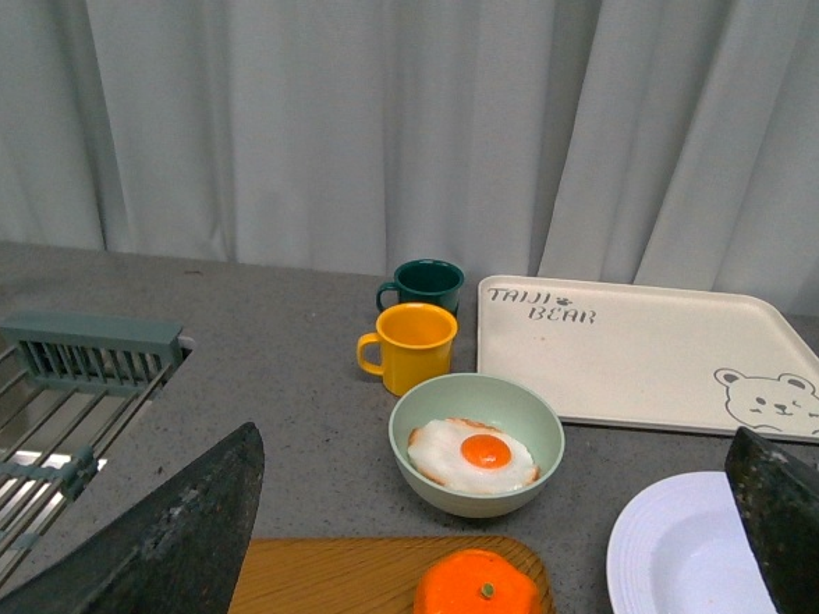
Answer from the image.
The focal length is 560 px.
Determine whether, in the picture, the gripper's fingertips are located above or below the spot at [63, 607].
above
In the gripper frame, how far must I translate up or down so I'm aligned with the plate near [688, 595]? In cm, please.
down by 26.9 cm
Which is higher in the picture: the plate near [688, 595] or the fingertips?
the fingertips
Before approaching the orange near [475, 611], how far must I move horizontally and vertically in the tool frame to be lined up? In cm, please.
right by 0.9 cm, down by 20.4 cm
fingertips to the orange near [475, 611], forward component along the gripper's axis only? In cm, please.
10.4 cm
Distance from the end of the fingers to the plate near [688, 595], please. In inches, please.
13.8 in
